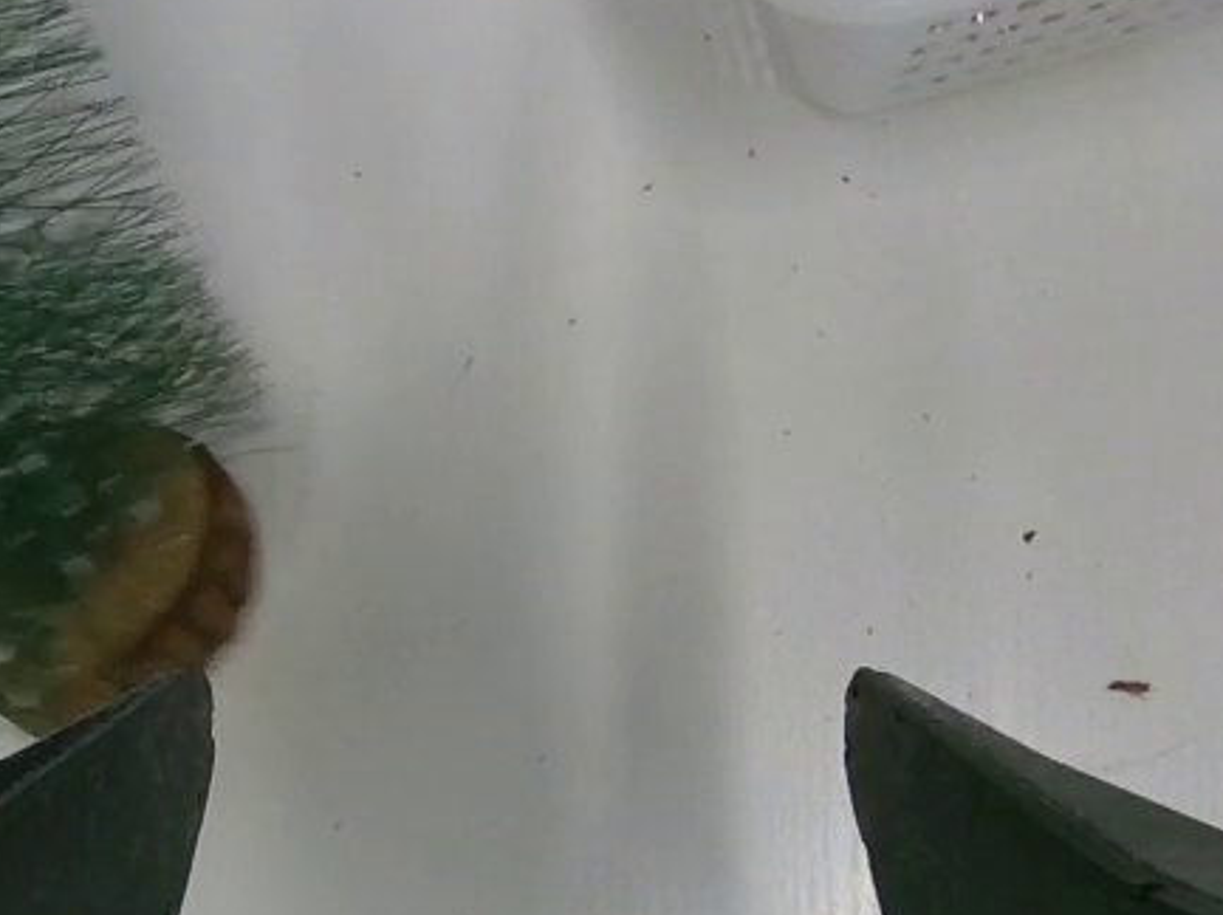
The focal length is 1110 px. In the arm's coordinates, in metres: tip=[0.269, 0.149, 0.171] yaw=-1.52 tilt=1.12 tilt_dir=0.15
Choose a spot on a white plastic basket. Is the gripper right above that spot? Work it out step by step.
White plastic basket: at (899, 29)
Spot straight below the gripper: (639, 764)
Gap right in the picture ≈ 0.066 m
Gap up in the picture ≈ 0.142 m
Picture right, in the arm's axes = (cos(yaw), sin(yaw)) = (cos(-1.52), sin(-1.52)) = (0.051, -0.999)
Picture up, in the arm's axes = (-sin(yaw), cos(yaw)) = (0.999, 0.051)
Move = gap right × picture right + gap up × picture up = 0.066 × (0.051, -0.999) + 0.142 × (0.999, 0.051) = (0.145, -0.059) m
New position = tip + move = (0.269, 0.149) + (0.145, -0.059) = (0.414, 0.090) m
Length of the move = √(0.145² + (-0.059)²) = 0.157 m
Lined up (within 0.02 m)? 0.157 ≥ 0.02, so no
